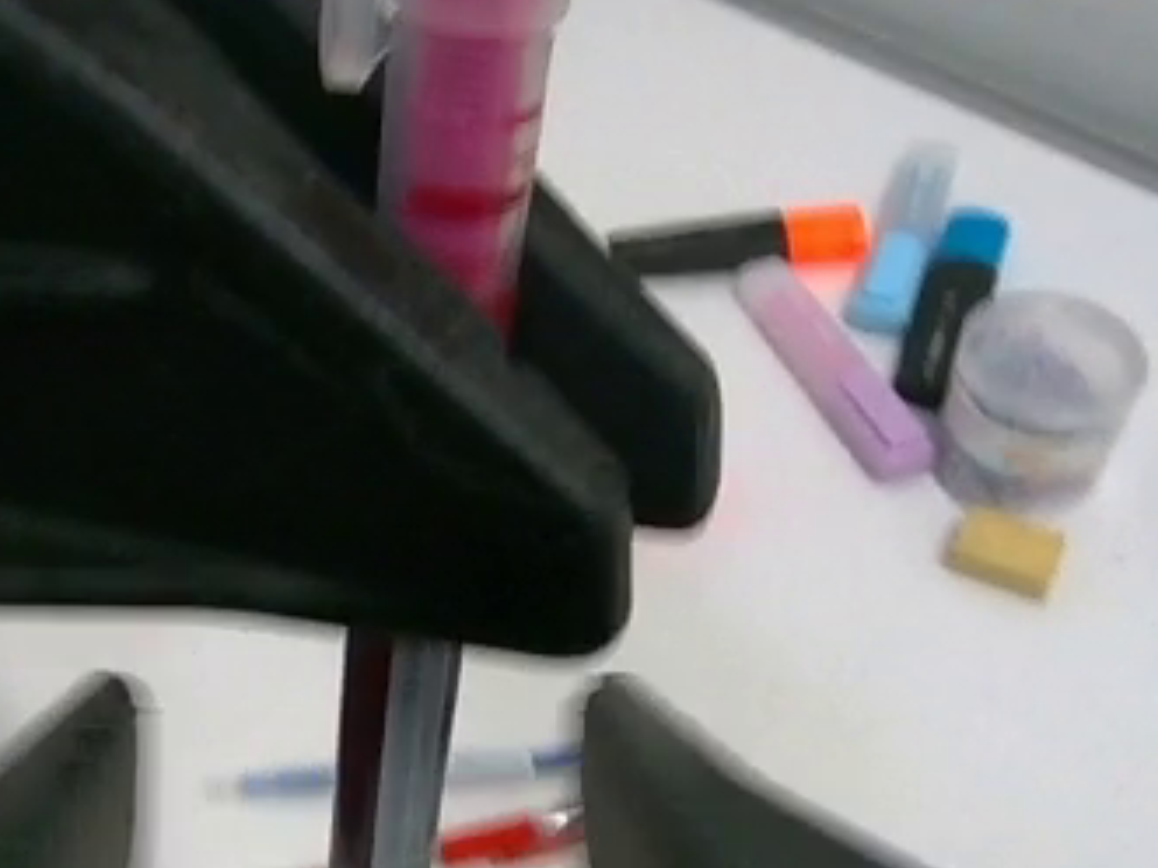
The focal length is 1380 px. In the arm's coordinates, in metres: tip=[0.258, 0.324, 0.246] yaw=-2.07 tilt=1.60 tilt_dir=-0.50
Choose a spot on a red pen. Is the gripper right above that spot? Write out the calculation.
Red pen: pixel (519, 838)
Going straight down, the gripper lands at: (359, 713)
Offset right in the image: about 0.017 m
Offset up in the image: about 0.126 m, ignoring height (the point only appears below the landing spot because of the viewpoint)
Image right, in the arm's axes = (cos(yaw), sin(yaw)) = (cos(-2.07), sin(-2.07)) = (-0.479, -0.878)
Image up, in the arm's axes = (-sin(yaw), cos(yaw)) = (0.878, -0.479)
Move = offset right * image right + offset up * image up = 0.017 * (-0.479, -0.878) + 0.126 * (0.878, -0.479) = (0.102, -0.075) m
New position = tip + move = (0.258, 0.324) + (0.102, -0.075) = (0.360, 0.249) m
Distance to move = sqrt(0.102^2 + (-0.075)^2) = 0.127 m
Lined up (within 0.02 m)? 0.127 >= 0.02, so no
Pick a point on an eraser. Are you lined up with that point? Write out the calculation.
Eraser: pixel (1009, 554)
Going straight down, the gripper lands at: (359, 713)
Offset right in the image: about 0.187 m
Offset up in the image: about 0.215 m
Image right, in the arm's axes = (cos(yaw), sin(yaw)) = (cos(-2.07), sin(-2.07)) = (-0.479, -0.878)
Image up, in the arm's axes = (-sin(yaw), cos(yaw)) = (0.878, -0.479)
Move = offset right * image right + offset up * image up = 0.187 * (-0.479, -0.878) + 0.215 * (0.878, -0.479) = (0.099, -0.267) m
New position = tip + move = (0.258, 0.324) + (0.099, -0.267) = (0.357, 0.057) m
Distance to move = sqrt(0.099^2 + (-0.267)^2) = 0.285 m
Lined up (within 0.02 m)? 0.285 >= 0.02, so no
